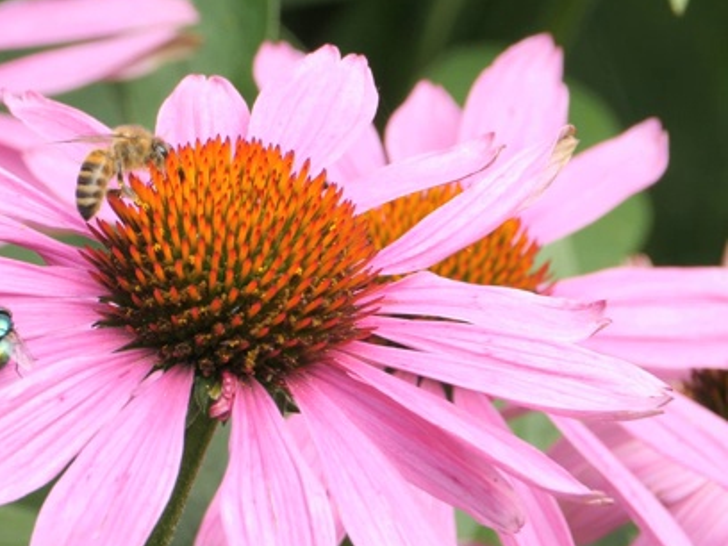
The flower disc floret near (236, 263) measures 0.034m across.
